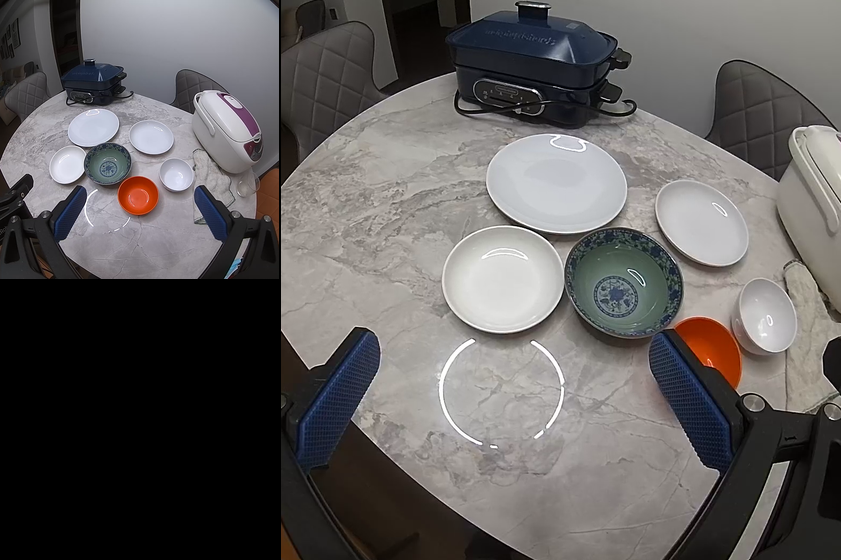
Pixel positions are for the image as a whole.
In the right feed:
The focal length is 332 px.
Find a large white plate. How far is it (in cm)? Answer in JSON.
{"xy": [556, 184], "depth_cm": 52.1}
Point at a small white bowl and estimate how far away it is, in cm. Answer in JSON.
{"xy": [768, 315], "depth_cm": 37.0}
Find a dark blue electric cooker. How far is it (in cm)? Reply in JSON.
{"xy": [535, 62], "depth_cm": 52.4}
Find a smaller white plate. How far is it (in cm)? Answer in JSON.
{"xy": [702, 223], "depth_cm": 48.6}
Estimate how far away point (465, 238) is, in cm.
44.6
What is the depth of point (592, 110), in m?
0.596
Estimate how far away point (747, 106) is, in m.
0.720
